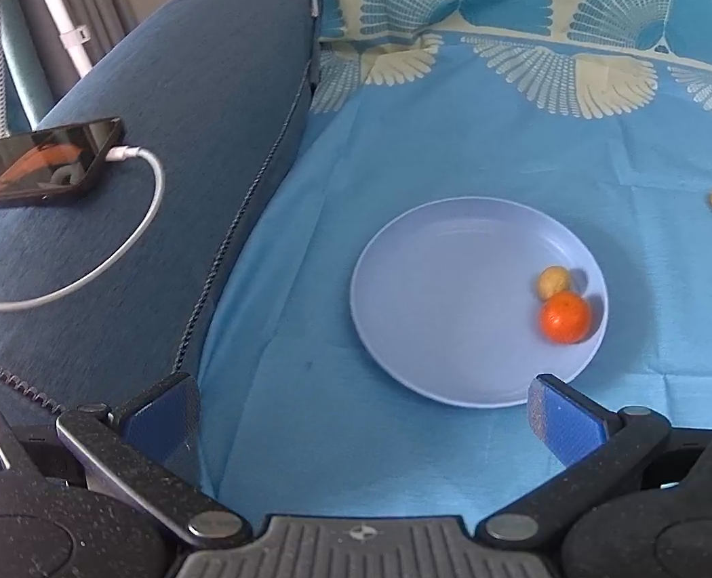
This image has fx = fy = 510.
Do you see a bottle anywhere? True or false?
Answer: False.
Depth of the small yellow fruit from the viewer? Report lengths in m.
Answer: About 0.360 m.
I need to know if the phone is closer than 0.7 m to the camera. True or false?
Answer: True.
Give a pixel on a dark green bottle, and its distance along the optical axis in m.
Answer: Not in the image.
